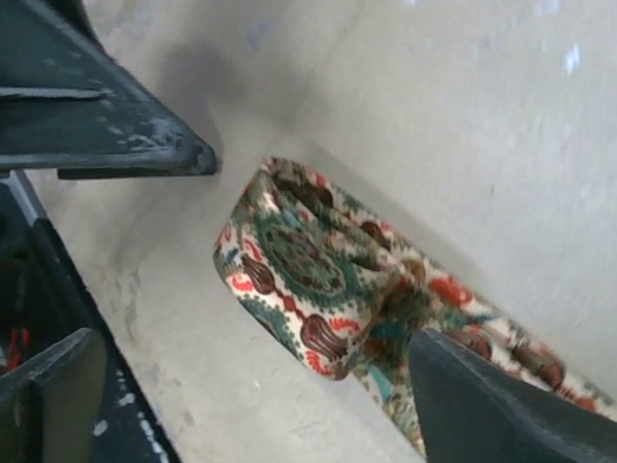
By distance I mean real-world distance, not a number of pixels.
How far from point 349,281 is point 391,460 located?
6.9 cm

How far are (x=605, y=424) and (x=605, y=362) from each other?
9.5cm

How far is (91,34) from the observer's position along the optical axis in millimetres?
284

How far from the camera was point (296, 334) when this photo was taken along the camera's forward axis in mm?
200

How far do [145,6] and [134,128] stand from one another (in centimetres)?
19.8

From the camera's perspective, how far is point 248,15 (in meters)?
0.302

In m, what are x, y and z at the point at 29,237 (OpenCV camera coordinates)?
(-0.195, 0.004, 0.408)

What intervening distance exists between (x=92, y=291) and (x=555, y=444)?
0.323 metres

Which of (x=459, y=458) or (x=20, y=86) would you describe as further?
(x=20, y=86)

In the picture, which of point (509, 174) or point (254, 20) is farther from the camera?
point (254, 20)

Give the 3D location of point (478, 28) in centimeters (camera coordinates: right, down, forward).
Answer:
(5.8, -7.0, 22.0)

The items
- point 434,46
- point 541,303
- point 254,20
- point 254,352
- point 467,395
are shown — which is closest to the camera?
point 467,395

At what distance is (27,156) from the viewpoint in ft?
0.629

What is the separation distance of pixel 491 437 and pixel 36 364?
8.3cm

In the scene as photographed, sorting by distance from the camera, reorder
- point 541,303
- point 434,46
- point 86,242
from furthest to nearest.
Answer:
point 86,242, point 434,46, point 541,303

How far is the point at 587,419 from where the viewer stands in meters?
0.091

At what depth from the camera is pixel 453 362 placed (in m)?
0.118

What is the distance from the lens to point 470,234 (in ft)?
0.682

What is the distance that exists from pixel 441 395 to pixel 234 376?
16.1cm

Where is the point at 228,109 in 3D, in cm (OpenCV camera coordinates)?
(-4.0, -6.0, 30.0)

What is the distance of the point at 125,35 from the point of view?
0.377m

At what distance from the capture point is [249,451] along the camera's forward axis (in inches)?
10.02

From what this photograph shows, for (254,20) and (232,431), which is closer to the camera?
(232,431)
